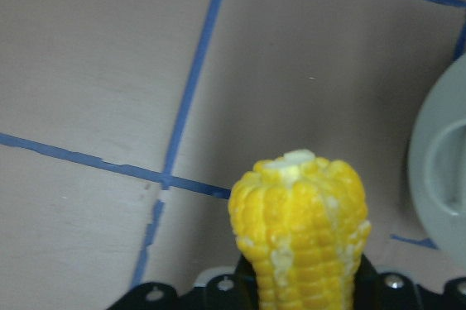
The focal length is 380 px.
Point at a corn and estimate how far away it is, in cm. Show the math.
Position in the image: (299, 211)
Endpoints: (233, 230), (369, 230)
Size in the image = 369 - 233 = 136 px
Actual size ~ 4.3 cm
Distance = focal length * actual size / size in the image = 380 * 4.3 / 136 = 12.0 cm
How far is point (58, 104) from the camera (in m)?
0.359
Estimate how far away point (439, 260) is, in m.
0.402
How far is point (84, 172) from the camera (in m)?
0.366
